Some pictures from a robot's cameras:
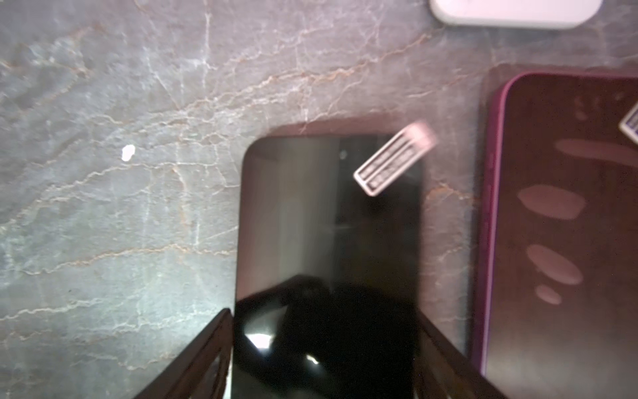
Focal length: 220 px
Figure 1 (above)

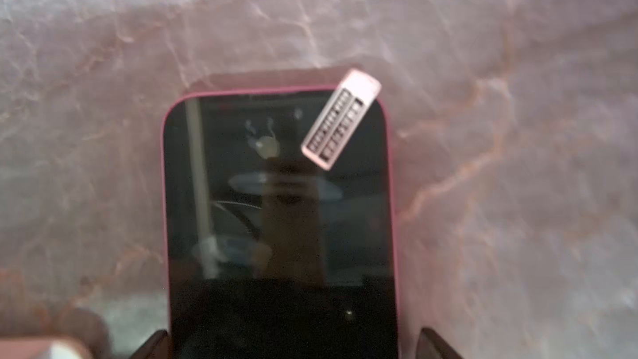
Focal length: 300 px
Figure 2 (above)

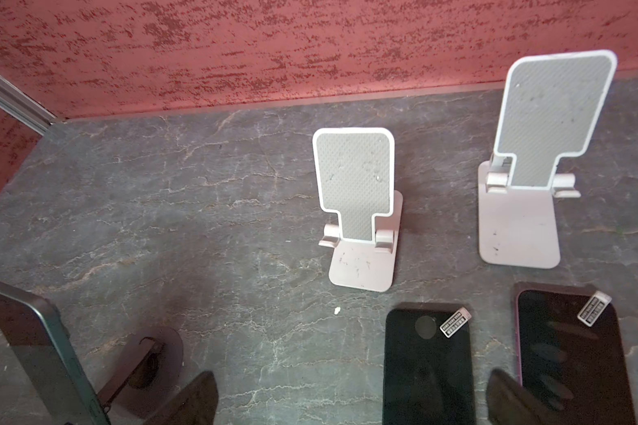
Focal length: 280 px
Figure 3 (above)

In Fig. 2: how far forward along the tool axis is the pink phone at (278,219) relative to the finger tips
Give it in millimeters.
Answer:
15 mm
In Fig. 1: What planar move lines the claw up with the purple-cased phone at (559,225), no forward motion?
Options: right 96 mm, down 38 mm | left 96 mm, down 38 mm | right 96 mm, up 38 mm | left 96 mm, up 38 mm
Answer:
right 96 mm, up 38 mm
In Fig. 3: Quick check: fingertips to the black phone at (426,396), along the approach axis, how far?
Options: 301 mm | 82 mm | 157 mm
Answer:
82 mm
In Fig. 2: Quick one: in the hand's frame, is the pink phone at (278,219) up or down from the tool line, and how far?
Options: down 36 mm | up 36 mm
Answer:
up 36 mm
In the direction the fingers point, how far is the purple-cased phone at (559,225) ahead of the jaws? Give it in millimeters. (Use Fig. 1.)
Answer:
10 mm
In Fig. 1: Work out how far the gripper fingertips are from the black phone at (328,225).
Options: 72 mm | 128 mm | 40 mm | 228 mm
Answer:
40 mm
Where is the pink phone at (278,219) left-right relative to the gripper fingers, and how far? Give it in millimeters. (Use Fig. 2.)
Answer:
left 2 mm
